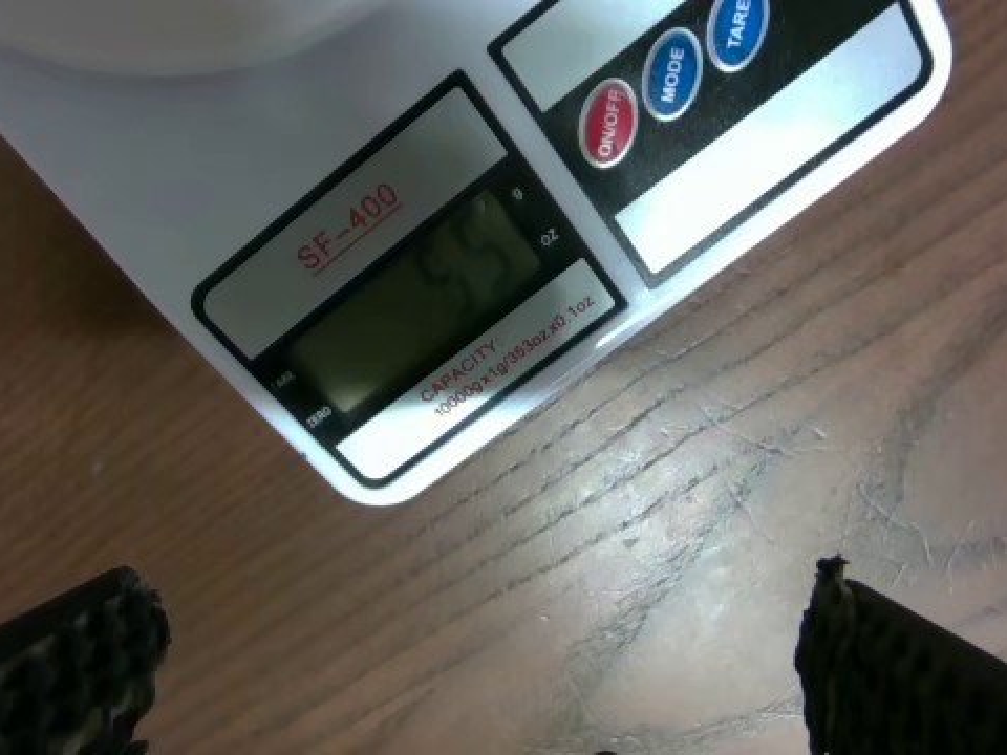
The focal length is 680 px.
Q: Tell me if the display at (452, 279) would slide into a 5 centimeters opening without touching the sides.
A: Yes
Q: The display at (452, 279) — how long is it in centimeters?
A: 5.2 centimeters
